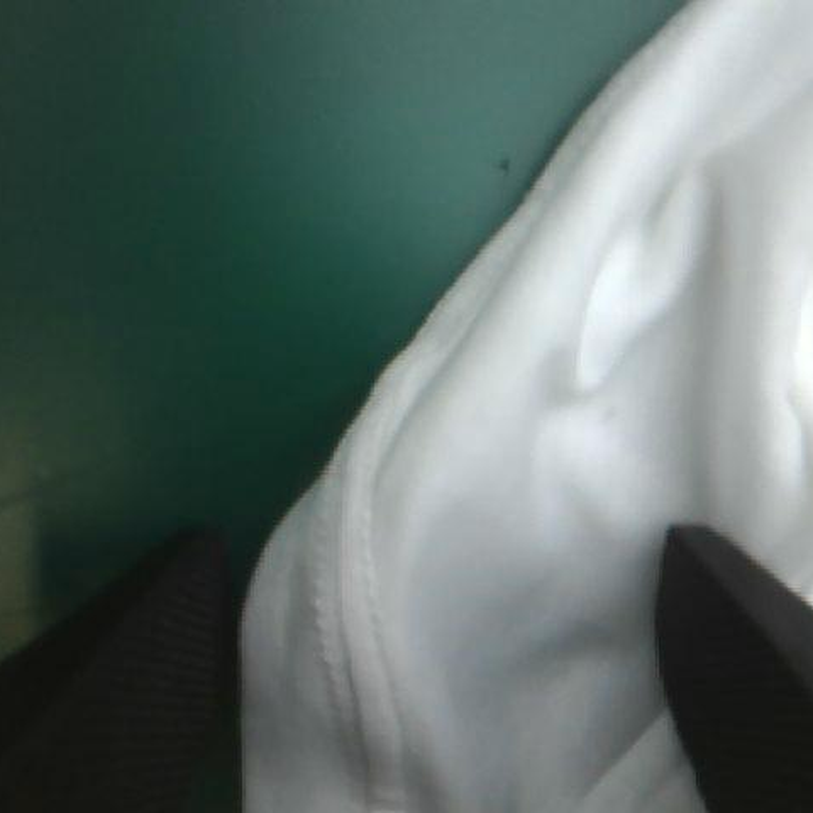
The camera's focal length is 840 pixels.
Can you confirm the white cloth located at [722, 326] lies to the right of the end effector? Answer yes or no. yes
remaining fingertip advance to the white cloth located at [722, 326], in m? about 0.017 metres
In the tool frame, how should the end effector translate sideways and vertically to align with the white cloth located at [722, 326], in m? right: 0.040 metres / up: 0.033 metres
